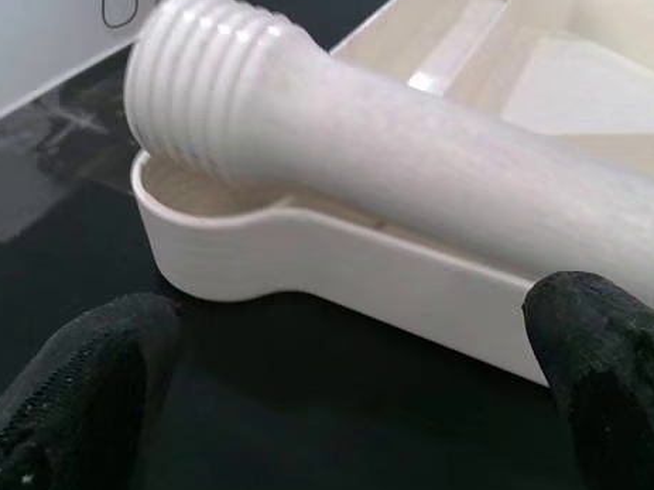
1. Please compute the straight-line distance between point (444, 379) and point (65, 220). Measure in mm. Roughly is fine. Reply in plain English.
The segment joining point (444, 379) and point (65, 220) has a length of 149mm.
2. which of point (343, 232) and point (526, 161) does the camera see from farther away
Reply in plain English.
Between point (526, 161) and point (343, 232), the one that lies farther from the camera is point (343, 232).
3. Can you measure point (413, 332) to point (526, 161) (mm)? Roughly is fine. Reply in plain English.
The actual distance between point (413, 332) and point (526, 161) is close to 66mm.
